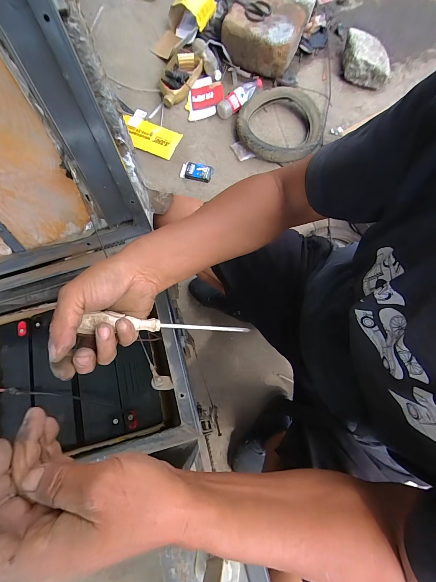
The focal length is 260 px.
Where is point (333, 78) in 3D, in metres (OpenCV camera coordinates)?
(0.473, -0.871, 1.082)

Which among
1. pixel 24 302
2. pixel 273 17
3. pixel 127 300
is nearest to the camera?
pixel 127 300

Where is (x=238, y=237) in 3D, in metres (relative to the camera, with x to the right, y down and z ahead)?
(0.029, -0.075, 0.372)

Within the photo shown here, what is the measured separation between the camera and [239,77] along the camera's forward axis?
115.2cm

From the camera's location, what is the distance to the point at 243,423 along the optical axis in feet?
2.87

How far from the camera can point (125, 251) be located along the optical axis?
29.5 centimetres

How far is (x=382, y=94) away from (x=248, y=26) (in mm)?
581

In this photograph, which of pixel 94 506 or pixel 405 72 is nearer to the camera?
pixel 94 506

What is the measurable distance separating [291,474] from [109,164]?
0.44 m

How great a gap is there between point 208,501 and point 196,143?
1.25 m

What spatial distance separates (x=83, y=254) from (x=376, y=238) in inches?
16.92

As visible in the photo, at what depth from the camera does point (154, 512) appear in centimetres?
17.4

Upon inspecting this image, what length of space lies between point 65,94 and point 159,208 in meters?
0.24

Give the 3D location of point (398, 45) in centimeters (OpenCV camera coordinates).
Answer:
(71.7, -97.2, 104.5)

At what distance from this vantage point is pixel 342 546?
0.22m

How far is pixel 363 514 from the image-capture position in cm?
25.3

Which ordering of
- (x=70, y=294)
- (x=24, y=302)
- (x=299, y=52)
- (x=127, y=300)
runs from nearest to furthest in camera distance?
(x=70, y=294)
(x=127, y=300)
(x=24, y=302)
(x=299, y=52)

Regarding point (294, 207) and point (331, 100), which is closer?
point (294, 207)

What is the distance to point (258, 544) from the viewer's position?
0.20 metres

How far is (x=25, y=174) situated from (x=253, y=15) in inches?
43.60

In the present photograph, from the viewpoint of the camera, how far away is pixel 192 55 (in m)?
1.13

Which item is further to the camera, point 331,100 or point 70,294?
point 331,100

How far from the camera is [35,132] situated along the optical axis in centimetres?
33.5
